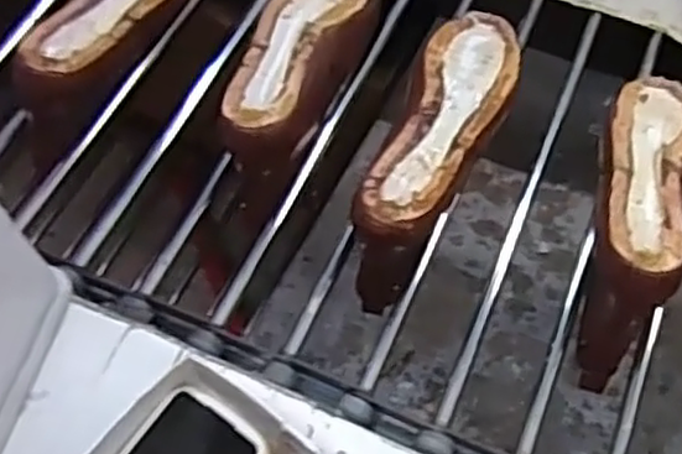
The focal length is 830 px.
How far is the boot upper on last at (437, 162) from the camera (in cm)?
67.2
